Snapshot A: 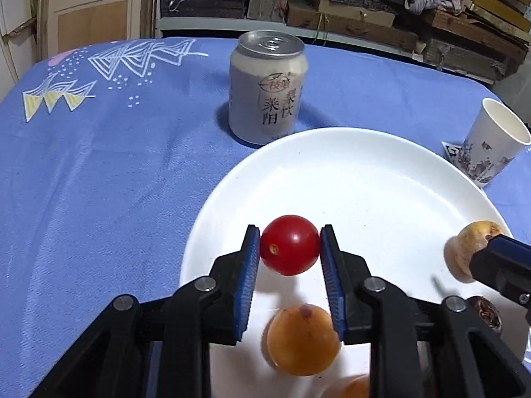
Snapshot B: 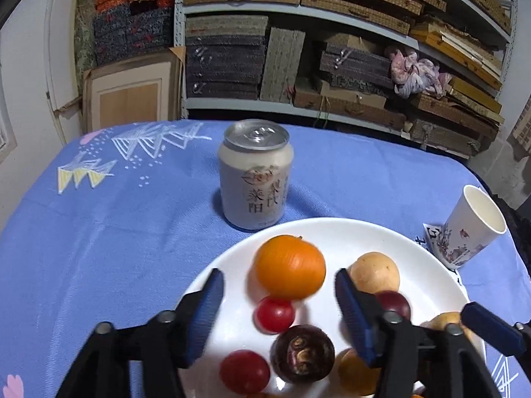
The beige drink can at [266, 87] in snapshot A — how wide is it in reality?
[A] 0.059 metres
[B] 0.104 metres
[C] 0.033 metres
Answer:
[A] 0.059 metres
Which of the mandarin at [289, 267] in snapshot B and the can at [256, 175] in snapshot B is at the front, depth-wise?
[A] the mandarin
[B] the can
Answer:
[A] the mandarin
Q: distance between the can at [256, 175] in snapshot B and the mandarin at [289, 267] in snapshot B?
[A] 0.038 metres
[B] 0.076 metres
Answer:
[B] 0.076 metres
